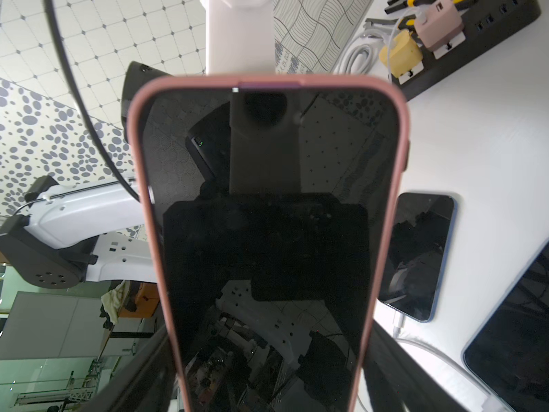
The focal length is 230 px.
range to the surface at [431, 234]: 30.1cm
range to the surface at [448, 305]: 27.4cm
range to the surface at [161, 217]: 7.2cm
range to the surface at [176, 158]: 6.6cm
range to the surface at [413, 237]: 31.8cm
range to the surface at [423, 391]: 6.6cm
